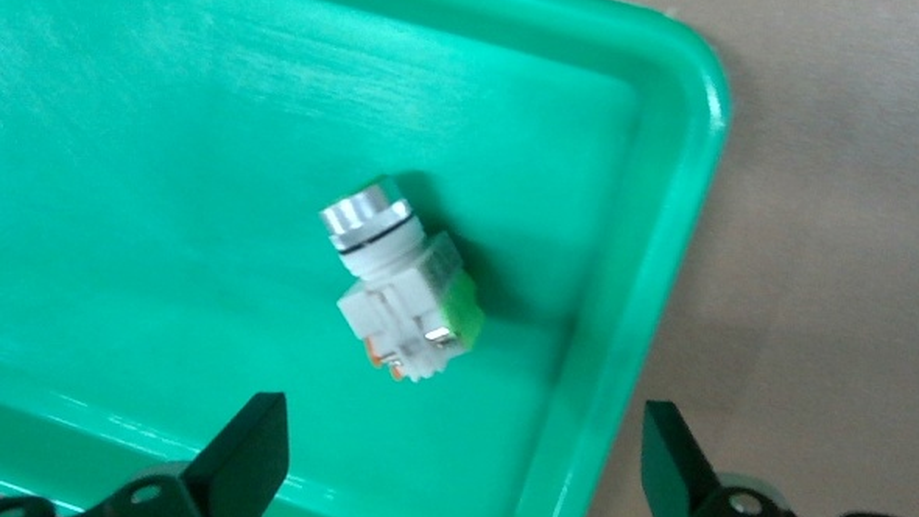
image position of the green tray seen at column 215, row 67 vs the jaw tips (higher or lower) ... Higher
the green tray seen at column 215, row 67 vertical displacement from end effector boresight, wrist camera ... Up: 4.2 inches
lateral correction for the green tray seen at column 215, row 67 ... Left
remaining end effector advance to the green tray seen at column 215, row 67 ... 2.0 inches
